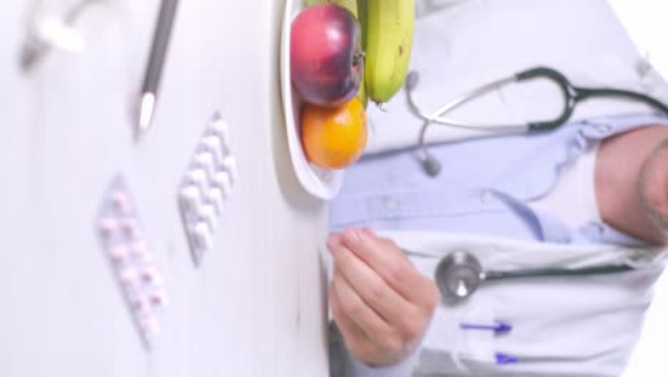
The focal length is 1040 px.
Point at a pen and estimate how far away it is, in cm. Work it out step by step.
Location: (490, 327)
Opposite edges: (460, 326), (511, 327)
Size in pixels = sqrt((511 - 460)^2 + (327 - 326)^2) = 51 px
Physical size: about 5.5 cm
Distance = focal length * physical size / size in pixels = 1040 * 5.5 / 51 = 112.2 cm
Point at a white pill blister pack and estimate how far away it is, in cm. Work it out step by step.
Location: (132, 259)
Opposite edges: (113, 179), (150, 347)
Size in pixels = sqrt((150 - 113)^2 + (347 - 179)^2) = 172 px
Physical size: about 9.0 cm
Distance = focal length * physical size / size in pixels = 1040 * 9.0 / 172 = 54.4 cm
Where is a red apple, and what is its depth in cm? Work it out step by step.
Location: (326, 54)
Opposite edges: (324, 4), (327, 106)
Size in pixels = sqrt((327 - 324)^2 + (106 - 4)^2) = 102 px
Physical size: about 7.4 cm
Distance = focal length * physical size / size in pixels = 1040 * 7.4 / 102 = 75.5 cm
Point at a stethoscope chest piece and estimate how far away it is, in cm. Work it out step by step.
Location: (458, 276)
Opposite edges: (444, 299), (471, 256)
Size in pixels = sqrt((471 - 444)^2 + (299 - 256)^2) = 51 px
Physical size: about 5.3 cm
Distance = focal length * physical size / size in pixels = 1040 * 5.3 / 51 = 108.1 cm
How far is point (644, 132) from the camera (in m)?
1.159
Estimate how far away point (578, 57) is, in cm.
119.7
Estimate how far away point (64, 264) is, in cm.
50.6
